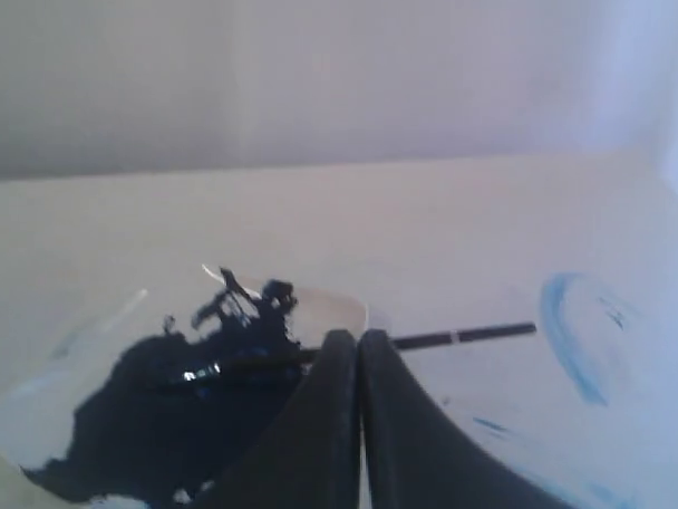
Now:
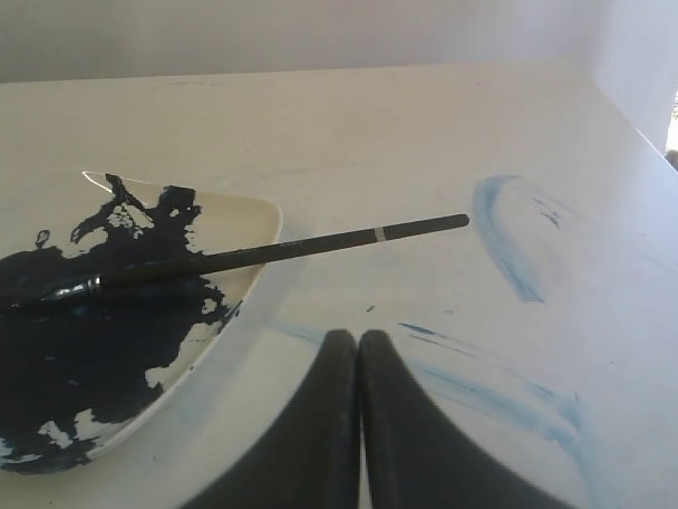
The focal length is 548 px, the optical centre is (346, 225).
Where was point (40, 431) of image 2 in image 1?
[174, 497]
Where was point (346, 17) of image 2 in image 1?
[422, 115]
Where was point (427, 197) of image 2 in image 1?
[497, 293]
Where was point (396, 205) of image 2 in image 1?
[468, 301]
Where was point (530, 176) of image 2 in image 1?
[596, 275]
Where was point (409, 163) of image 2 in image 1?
[481, 258]
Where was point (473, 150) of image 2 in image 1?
[541, 245]
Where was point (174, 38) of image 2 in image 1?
[270, 134]
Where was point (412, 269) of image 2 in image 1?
[483, 365]
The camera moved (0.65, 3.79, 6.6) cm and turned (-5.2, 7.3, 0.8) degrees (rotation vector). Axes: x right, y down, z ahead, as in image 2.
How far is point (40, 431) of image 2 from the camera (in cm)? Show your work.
In image 1: (174, 497)
Lens distortion: small
With the camera's turn undone = (174, 497) rotated by (5.2, -7.3, -0.8) degrees = (106, 452)
Disparity in x = 106 - 40 = 66 px
Pixels from centre = 106 - 346 = -240 px
Depth = (focal length * move right - pixels from centre * move ahead) / disparity = (548 * 0.65 - (-240) * 6.6) / 66 = (356.2 - (-1584)) / 66 = 1940.2 / 66 = 29.4 cm
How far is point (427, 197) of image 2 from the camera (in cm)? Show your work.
In image 1: (497, 293)
Lens distortion: small
With the camera's turn undone = (497, 293) rotated by (5.2, -7.3, -0.8) degrees = (424, 240)
Disparity in y = 240 - 197 = 43 px
Pixels from centre = 240 - 225 = 15 px
Depth = (focal length * move down - pixels from centre * move ahead) / disparity = (548 * 3.79 - 15 * 6.6) / 43 = (2076.92 - 99) / 43 = 1977.92 / 43 = 46.0 cm
